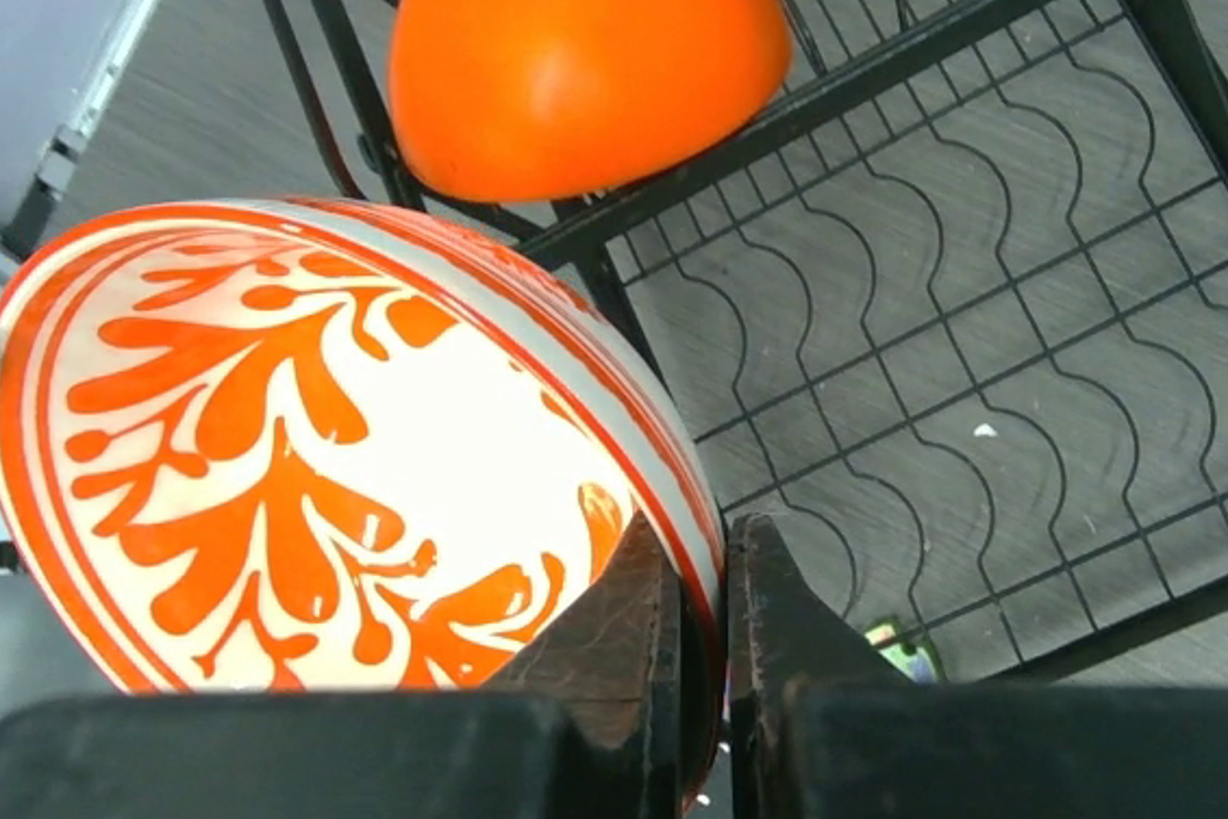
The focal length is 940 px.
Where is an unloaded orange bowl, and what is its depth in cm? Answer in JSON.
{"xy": [590, 53], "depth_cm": 21.5}
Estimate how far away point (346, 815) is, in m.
0.031
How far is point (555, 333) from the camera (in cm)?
10.8
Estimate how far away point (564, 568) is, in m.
0.167
